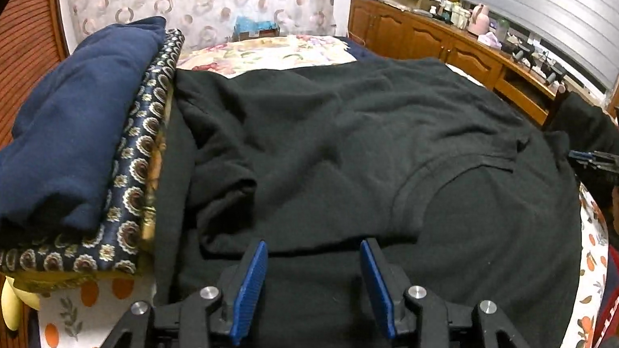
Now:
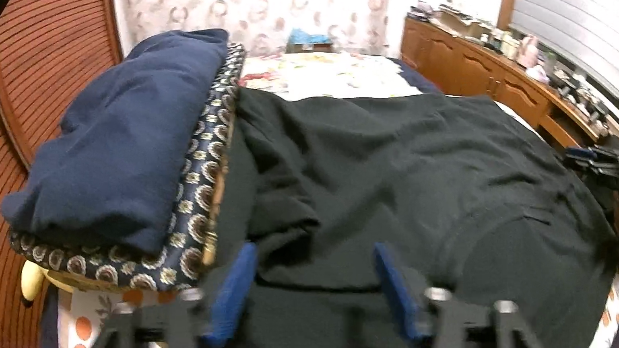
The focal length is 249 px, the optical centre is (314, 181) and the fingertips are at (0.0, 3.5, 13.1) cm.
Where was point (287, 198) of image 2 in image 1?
[223, 164]
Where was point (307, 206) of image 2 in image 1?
[243, 168]
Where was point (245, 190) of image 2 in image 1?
[184, 164]
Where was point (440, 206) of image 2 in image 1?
[389, 160]
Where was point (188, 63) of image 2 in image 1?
[124, 48]
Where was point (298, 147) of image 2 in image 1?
[237, 118]
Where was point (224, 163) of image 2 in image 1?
[161, 140]
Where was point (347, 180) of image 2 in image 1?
[287, 142]
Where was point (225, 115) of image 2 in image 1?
[161, 94]
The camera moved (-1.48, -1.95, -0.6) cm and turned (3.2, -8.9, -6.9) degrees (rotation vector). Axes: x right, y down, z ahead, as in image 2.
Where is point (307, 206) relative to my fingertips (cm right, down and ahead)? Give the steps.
In image 1: (243, 168)
Lens distortion: small
Corrected for the turn = (243, 168) rotated by (-3.2, 8.9, 6.9) degrees = (285, 176)
Shift in y = 176 - 206 = -30 px
Pixels from centre = 176 - 181 = -5 px
Depth = (focal length × move down - pixels from centre × move ahead) / shift = (249 × (-1.95) - (-5) × (-0.6)) / (-30) = (-485.55 - 3) / (-30) = -488.55 / (-30) = 16.3 cm
Right of the camera = (x - centre x) × depth / focal length = (307 - 314) × 16.3 / 249 = -0.5 cm
Down from the camera = (y - centre y) × depth / focal length = (206 - 181) × 16.3 / 249 = 1.6 cm
From the fingertips = (right, down, depth) - fingertips = (-0.5, 1.6, 16.3) - (0.0, 3.5, 13.1) = (-0.5, -1.9, 3.2) cm
Between the fingers? no
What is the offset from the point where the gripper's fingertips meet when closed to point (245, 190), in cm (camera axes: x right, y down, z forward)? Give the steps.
In image 1: (184, 164)
Lens distortion: too large to triangulate
Depth by eye ≈ 17.7 cm
Right of the camera ≈ -5.1 cm
Down from the camera ≈ 0.6 cm
From the fingertips = (right, down, depth) - fingertips = (-5.1, 0.6, 17.7) - (0.0, 3.5, 13.1) = (-5.1, -2.9, 4.6) cm
Between the fingers? no
